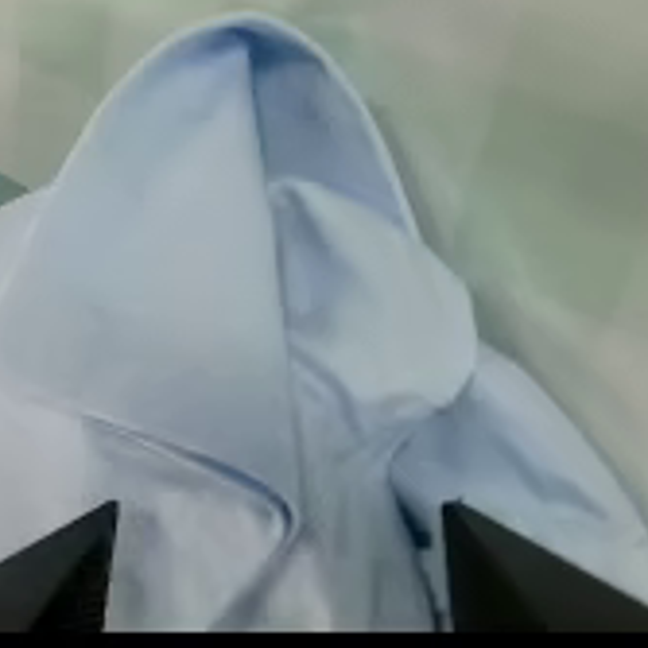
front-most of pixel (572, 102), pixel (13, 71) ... Pixel (572, 102)
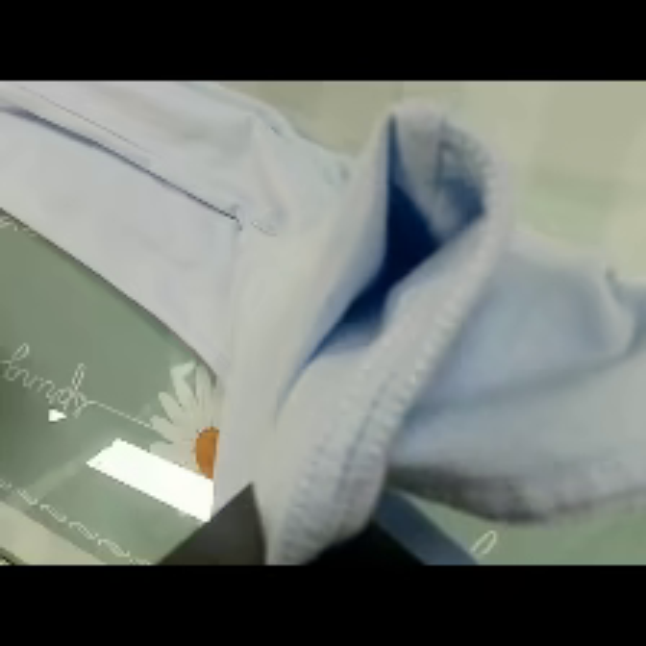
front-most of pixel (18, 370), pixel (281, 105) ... Pixel (281, 105)
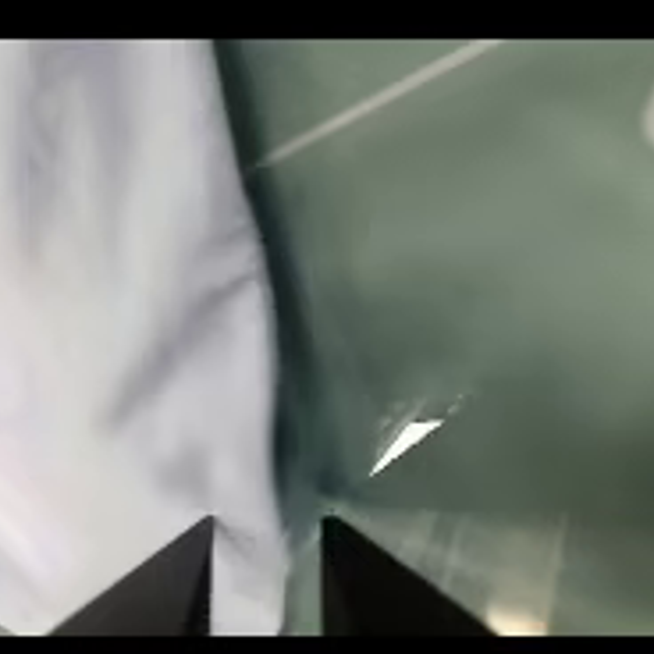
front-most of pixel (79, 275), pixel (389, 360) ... Pixel (389, 360)
